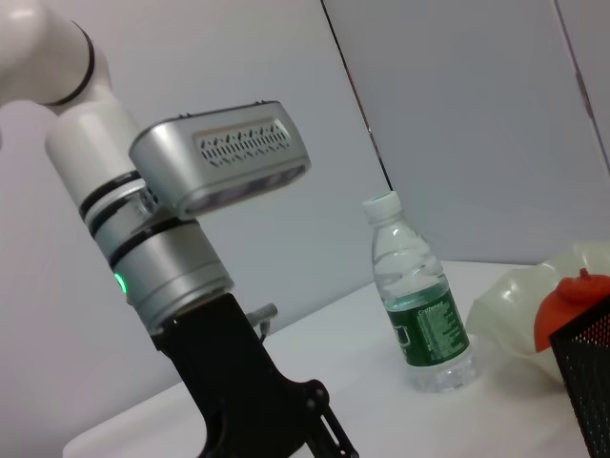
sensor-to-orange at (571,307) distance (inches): 17.4
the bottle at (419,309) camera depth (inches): 19.4
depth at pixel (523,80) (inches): 25.2
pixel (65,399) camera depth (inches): 31.4
